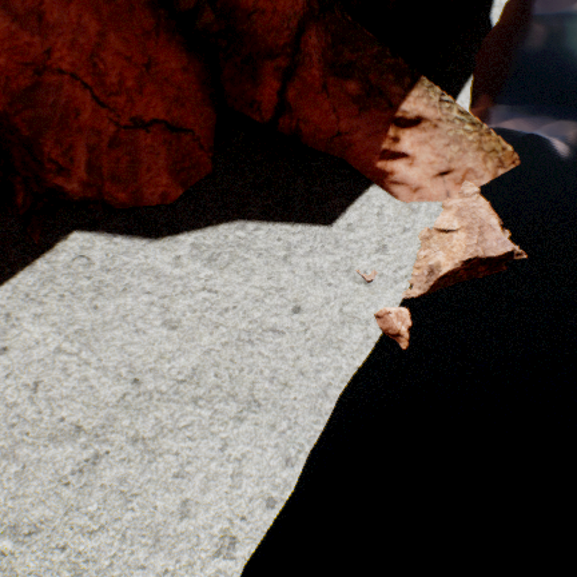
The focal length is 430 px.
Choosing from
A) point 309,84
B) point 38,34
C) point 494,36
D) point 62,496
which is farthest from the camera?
point 494,36

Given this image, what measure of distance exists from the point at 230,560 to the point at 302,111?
30.0 feet

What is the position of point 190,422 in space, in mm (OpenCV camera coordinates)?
(-1578, 2174, 7444)

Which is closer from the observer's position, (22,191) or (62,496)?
(62,496)

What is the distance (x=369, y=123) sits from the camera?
10168mm

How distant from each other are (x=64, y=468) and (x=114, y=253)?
3.75 m

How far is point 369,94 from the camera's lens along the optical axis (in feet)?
34.0

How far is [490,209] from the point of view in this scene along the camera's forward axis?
921 centimetres

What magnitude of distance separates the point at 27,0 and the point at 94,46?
1.36 metres

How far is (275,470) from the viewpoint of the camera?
717 cm

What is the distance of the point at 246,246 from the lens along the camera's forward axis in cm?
892

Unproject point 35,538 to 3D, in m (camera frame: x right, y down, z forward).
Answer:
(-3.50, 3.46, 6.66)

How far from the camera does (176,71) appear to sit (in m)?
9.88

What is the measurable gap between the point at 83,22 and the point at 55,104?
192 centimetres

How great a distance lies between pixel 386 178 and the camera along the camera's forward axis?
994 centimetres

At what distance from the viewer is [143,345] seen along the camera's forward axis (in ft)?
26.0

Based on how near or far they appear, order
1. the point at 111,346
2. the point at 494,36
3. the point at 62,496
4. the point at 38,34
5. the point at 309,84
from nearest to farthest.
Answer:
the point at 62,496 → the point at 111,346 → the point at 38,34 → the point at 309,84 → the point at 494,36

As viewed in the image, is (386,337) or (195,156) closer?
(386,337)

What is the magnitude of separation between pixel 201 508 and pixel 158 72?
8772 millimetres

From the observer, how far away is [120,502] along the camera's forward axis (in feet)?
22.6

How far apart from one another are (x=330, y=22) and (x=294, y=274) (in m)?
7.11

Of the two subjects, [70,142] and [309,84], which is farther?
[309,84]

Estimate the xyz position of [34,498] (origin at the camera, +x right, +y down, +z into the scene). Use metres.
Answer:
(-3.68, 3.03, 6.90)
